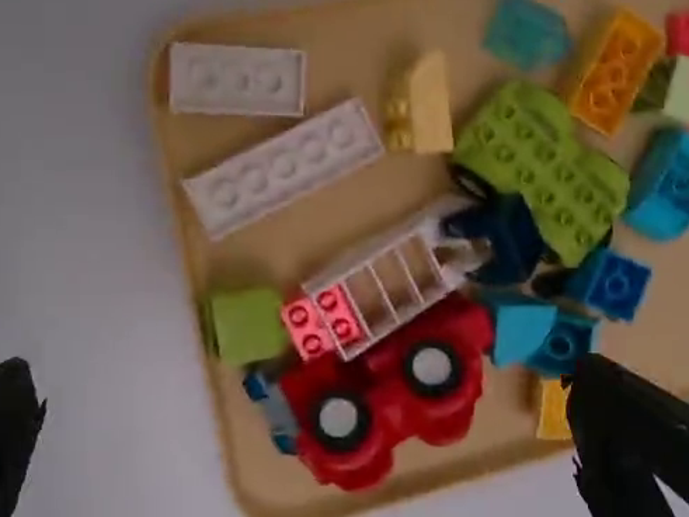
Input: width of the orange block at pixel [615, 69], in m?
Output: ~0.038 meters.
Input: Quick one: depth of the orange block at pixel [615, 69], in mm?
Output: ~295 millimeters.
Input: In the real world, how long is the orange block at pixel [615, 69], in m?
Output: ~0.067 meters.
